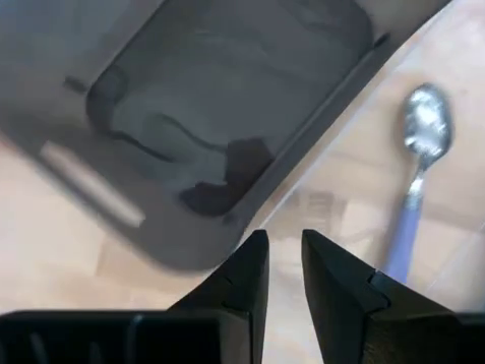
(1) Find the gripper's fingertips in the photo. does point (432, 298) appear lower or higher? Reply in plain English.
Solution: Point (432, 298) is lower in the photo.
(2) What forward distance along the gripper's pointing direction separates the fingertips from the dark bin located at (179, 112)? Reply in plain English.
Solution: That'd be 12.3 cm.
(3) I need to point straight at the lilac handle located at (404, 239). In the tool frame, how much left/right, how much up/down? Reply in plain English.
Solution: The gripper should go 8.8 cm to the right and 5.6 cm down.
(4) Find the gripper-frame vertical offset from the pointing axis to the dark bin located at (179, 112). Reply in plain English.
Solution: For the arm to point straight at the dark bin located at (179, 112), its up/down shift in gripper coordinates is 2.5 cm up.
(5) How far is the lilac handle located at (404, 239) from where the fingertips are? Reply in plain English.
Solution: 14.3 cm from the fingertips.
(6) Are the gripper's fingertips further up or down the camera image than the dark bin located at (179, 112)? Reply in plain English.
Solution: The gripper's fingertips are further down in the camera image.
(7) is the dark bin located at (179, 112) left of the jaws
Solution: Yes.
